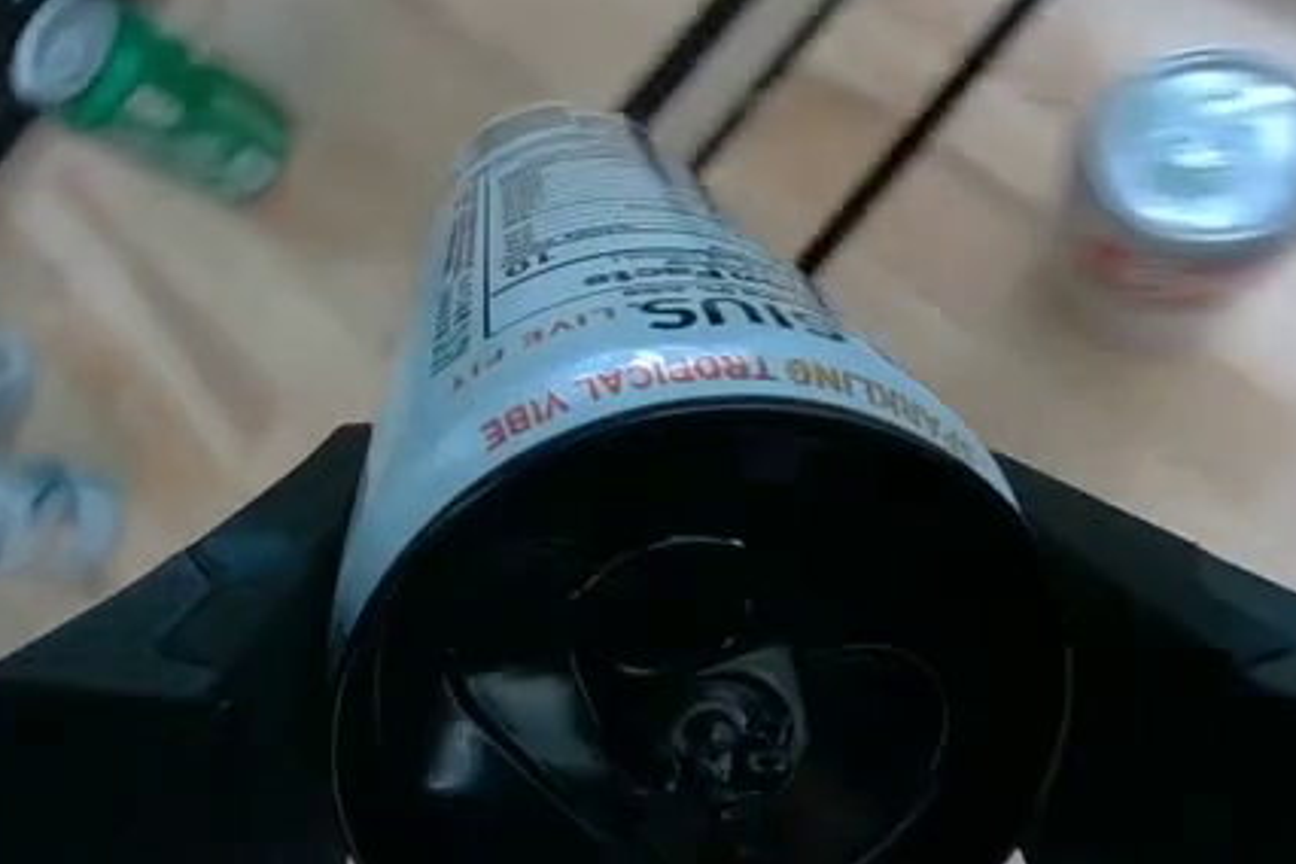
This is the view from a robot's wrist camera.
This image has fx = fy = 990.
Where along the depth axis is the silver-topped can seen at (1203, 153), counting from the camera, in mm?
251 millimetres
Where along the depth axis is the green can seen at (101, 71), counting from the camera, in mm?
414 millimetres
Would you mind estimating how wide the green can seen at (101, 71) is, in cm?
5.5 centimetres
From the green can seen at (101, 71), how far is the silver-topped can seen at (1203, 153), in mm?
403 millimetres
